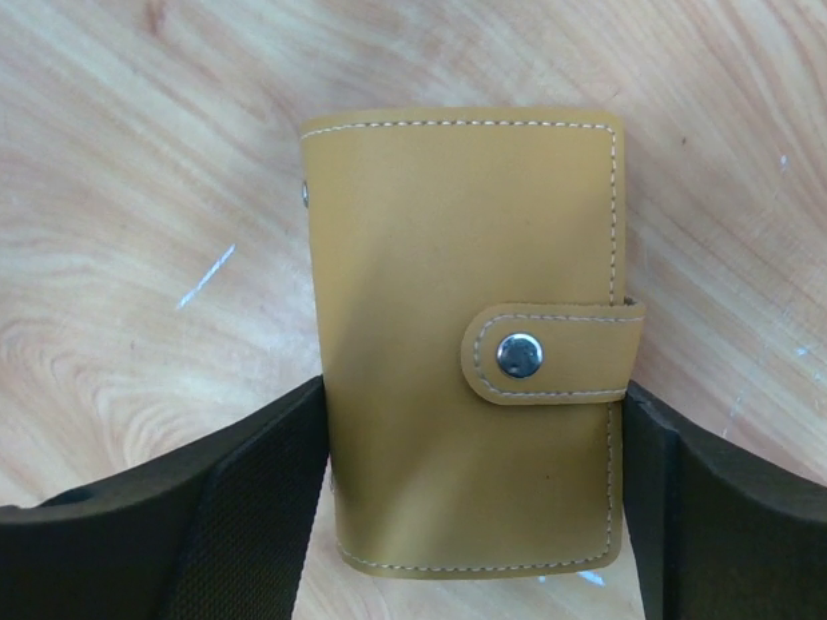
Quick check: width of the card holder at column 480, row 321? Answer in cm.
Close to 7.1 centimeters.
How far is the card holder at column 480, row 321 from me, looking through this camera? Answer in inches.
It's 4.7 inches away.
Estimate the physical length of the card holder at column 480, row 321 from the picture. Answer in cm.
10.2 centimeters, roughly.
